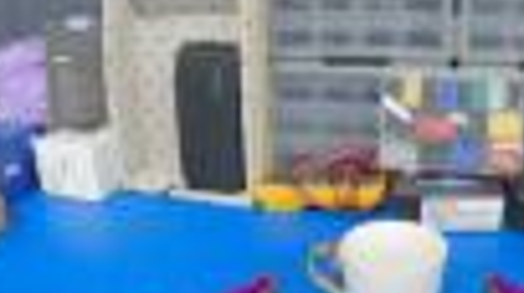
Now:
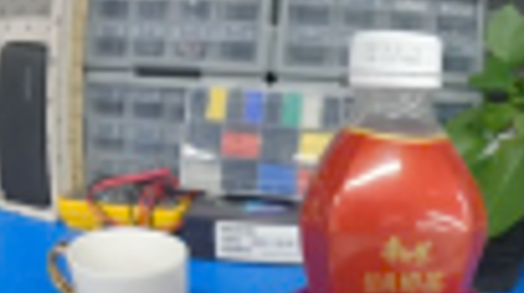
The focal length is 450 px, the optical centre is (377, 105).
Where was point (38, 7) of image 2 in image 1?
[207, 5]
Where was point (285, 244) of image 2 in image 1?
[481, 214]
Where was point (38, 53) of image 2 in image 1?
[227, 54]
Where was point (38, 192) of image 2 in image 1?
[231, 180]
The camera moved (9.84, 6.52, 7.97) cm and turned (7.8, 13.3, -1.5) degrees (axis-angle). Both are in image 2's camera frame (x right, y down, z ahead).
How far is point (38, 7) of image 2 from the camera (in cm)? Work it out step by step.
In image 1: (207, 5)
Lens distortion: too large to triangulate
Estimated depth: about 50.4 cm
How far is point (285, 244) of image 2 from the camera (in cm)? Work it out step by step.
In image 1: (481, 214)
Lens distortion: too large to triangulate
Estimated depth: about 45.4 cm
